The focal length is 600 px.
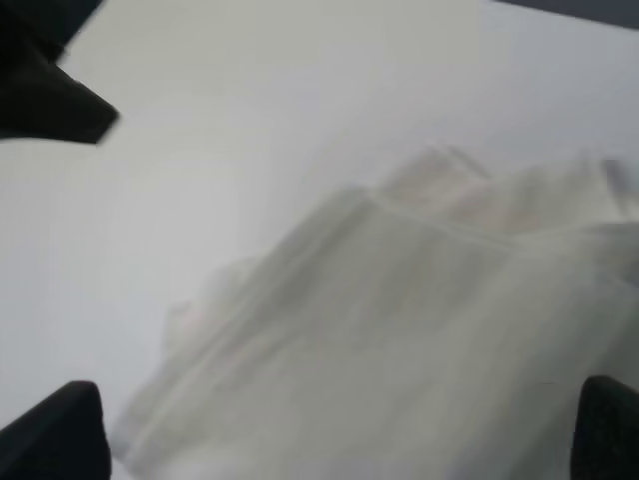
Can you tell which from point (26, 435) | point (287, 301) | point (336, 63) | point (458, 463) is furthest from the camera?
point (336, 63)

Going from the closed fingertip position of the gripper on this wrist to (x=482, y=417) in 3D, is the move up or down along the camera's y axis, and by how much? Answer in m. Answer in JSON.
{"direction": "down", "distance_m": 0.053}

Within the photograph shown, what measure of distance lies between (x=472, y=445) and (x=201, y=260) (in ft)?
0.743

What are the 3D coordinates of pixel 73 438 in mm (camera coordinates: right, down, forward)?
(-41, 33, 102)

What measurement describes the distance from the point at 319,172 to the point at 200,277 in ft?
0.365

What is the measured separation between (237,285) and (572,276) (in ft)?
0.663

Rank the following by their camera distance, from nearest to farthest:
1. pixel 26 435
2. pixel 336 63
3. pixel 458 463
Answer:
1. pixel 26 435
2. pixel 458 463
3. pixel 336 63

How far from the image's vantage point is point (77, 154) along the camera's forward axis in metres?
0.545

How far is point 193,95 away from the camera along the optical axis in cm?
50.5

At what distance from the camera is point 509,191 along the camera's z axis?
13.62 inches

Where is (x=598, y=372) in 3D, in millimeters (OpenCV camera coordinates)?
(132, 60, 286)

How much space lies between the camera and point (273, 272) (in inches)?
14.70

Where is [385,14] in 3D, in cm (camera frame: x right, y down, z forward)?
(5.0, -16.8, 44.5)

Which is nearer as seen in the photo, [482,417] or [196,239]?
[482,417]

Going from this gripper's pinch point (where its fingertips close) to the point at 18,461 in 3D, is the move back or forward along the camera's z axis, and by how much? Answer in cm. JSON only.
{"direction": "back", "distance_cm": 3.2}

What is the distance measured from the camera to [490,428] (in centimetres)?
29.0

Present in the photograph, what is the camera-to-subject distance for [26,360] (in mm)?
466

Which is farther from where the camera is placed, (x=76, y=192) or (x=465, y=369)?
(x=76, y=192)

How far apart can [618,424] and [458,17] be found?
1.205 ft

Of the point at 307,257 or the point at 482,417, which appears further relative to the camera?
the point at 307,257

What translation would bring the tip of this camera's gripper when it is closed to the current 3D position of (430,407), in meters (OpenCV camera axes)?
(0.052, 0.051, 0.183)

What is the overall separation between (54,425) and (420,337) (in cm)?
24.3

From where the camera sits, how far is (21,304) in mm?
497

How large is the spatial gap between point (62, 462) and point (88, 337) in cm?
37.3

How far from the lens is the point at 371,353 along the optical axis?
33.0 centimetres

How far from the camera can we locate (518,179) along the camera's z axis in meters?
0.347

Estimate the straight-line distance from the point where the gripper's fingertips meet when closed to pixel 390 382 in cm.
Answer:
20.5
